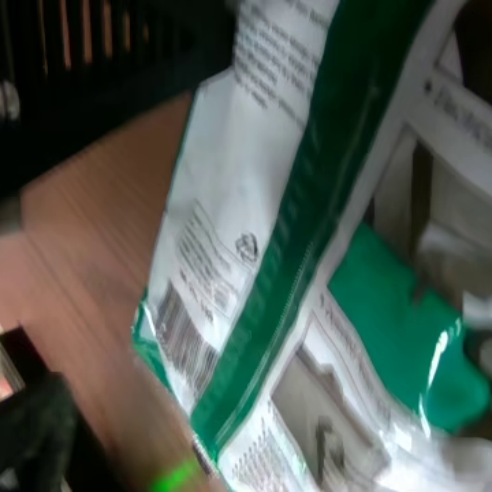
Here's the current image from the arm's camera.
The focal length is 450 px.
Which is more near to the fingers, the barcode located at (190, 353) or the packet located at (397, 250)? The packet.
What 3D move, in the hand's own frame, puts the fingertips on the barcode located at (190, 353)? 1.1 inches left; 1.0 inches down; 1.9 inches forward.
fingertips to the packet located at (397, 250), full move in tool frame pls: 1.0 inches right; 1.2 inches up; 0.5 inches forward.
